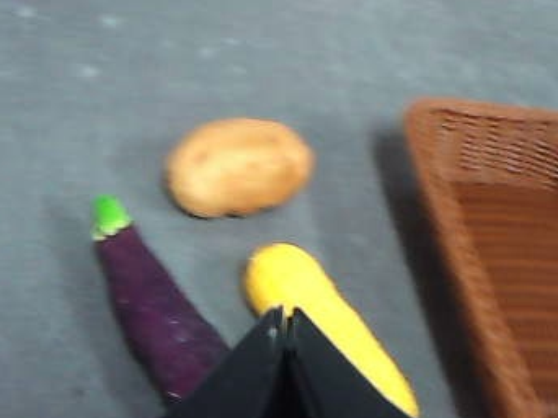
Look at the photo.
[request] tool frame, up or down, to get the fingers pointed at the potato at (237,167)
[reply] down
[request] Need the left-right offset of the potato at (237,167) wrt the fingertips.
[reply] left 2.9 centimeters
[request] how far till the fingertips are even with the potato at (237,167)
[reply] roughly 31.0 centimeters
